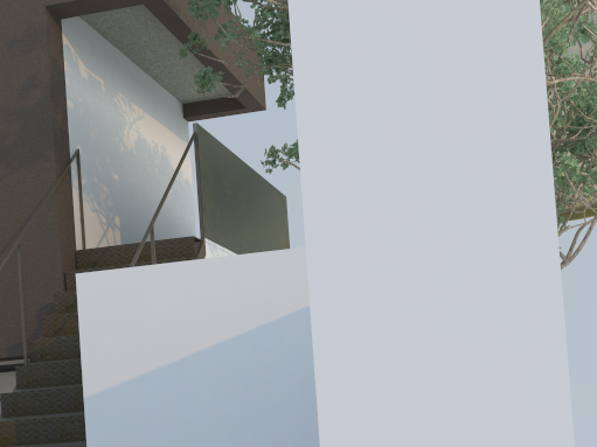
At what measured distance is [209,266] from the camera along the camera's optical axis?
6.40m

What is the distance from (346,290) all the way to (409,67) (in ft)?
1.47

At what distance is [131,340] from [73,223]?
3150mm

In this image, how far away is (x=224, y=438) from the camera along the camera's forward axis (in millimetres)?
6177

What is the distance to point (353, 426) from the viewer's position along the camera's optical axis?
199cm

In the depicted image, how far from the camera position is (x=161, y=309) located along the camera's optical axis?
253 inches

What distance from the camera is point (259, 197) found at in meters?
11.3

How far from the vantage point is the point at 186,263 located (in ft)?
21.1

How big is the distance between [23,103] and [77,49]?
36.9 inches

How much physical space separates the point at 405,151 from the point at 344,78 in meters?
0.20

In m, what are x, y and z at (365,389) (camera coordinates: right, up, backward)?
(0.13, -0.32, -2.00)

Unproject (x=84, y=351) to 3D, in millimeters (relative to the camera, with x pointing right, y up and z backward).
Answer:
(-1357, -806, -6499)

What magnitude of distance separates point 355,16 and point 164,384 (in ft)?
14.8

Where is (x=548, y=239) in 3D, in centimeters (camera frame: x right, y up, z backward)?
(47, -3, -197)

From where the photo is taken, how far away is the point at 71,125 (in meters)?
9.64

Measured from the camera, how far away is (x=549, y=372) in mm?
1920

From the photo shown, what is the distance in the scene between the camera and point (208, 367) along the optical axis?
20.6ft

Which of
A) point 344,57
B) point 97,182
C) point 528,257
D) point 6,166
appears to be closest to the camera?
point 528,257

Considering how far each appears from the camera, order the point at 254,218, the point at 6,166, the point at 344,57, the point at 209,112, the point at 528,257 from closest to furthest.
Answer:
1. the point at 528,257
2. the point at 344,57
3. the point at 6,166
4. the point at 254,218
5. the point at 209,112

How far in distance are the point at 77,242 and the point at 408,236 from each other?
25.2ft

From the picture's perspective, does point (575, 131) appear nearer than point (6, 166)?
No

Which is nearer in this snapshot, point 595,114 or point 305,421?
point 305,421

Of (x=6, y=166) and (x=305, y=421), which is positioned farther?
(x=6, y=166)
